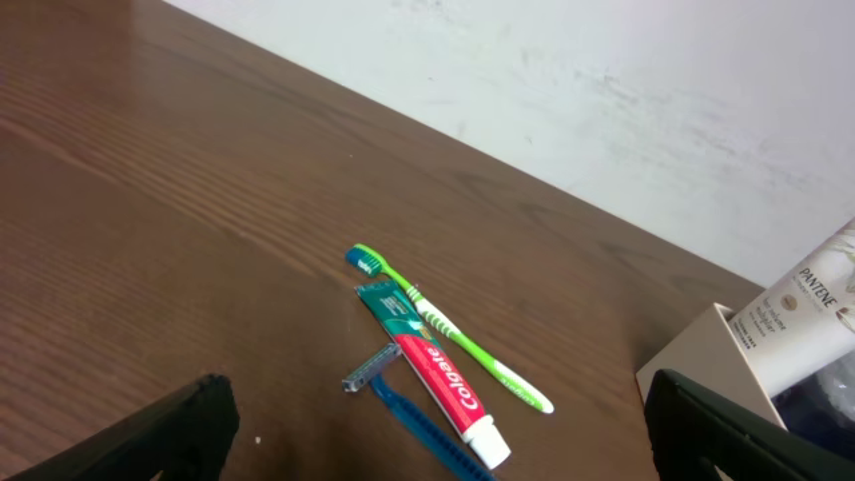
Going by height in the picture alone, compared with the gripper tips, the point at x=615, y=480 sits lower.
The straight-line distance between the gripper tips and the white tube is 270 mm.
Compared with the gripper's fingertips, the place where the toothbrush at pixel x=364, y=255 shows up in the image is higher.
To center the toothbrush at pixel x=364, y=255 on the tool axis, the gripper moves 51 mm left and 84 mm down.
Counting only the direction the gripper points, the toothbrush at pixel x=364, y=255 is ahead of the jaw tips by 223 mm.
